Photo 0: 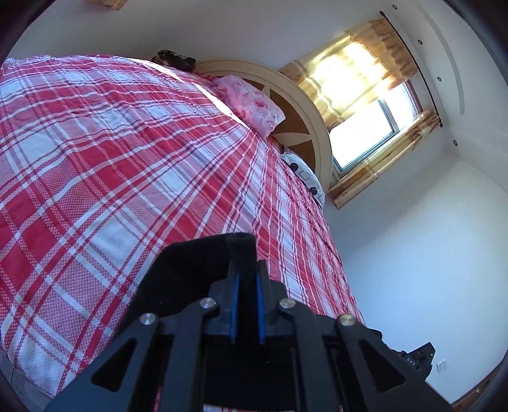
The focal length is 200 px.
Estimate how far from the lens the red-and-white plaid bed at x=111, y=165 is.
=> 0.20 m.
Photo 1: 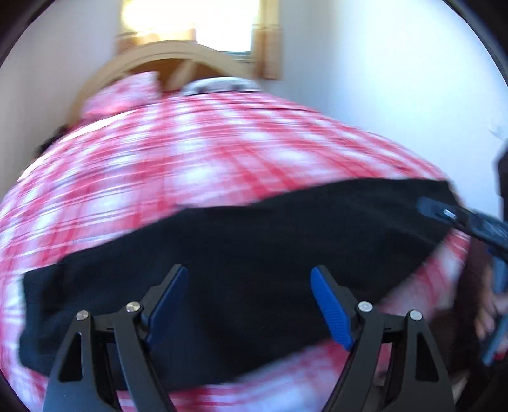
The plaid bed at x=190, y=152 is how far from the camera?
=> 0.38 m.
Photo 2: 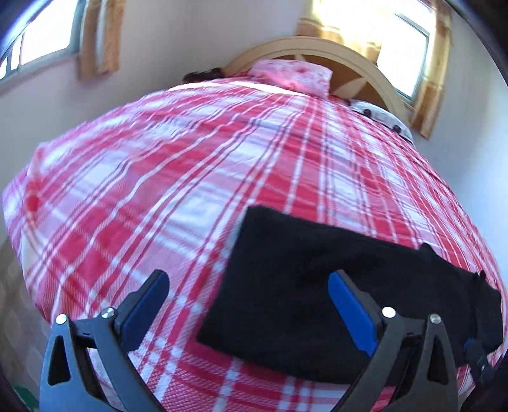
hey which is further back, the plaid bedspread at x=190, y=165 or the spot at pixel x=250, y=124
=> The spot at pixel x=250, y=124.
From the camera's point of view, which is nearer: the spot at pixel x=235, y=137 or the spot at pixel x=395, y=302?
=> The spot at pixel x=395, y=302.
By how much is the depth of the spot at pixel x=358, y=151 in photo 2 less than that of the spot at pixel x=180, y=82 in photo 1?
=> 0.90 m.
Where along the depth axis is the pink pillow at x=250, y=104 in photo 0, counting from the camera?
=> 1.13 m.
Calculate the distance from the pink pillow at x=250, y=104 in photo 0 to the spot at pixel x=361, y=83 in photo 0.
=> 1.21 m.
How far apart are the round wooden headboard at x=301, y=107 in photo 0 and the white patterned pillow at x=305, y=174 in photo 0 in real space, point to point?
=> 0.64 m.
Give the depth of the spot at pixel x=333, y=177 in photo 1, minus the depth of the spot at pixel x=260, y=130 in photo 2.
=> -0.09 m.
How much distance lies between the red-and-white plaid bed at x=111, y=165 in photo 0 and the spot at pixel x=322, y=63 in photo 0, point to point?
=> 1.91 m.
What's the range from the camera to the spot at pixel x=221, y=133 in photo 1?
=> 0.47 m.
